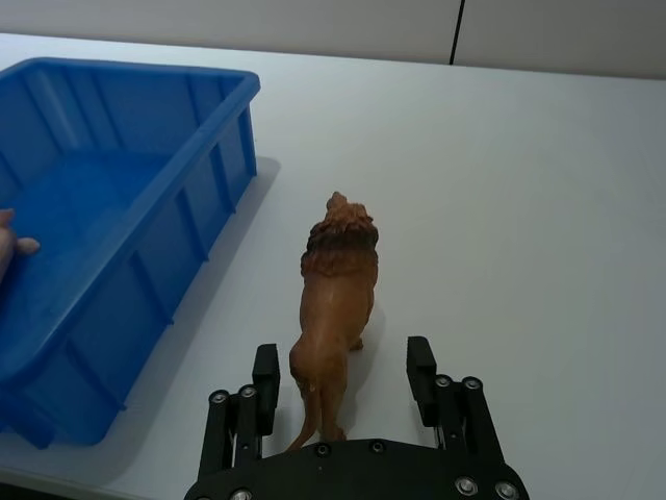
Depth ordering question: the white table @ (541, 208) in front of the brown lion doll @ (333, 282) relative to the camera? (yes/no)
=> no
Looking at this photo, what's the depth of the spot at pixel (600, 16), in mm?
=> 424 mm
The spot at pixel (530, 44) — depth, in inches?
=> 17.9 in
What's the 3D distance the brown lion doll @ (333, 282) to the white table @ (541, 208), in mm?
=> 194 mm
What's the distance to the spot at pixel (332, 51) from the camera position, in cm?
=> 50.6 cm
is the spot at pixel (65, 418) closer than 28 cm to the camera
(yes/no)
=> yes
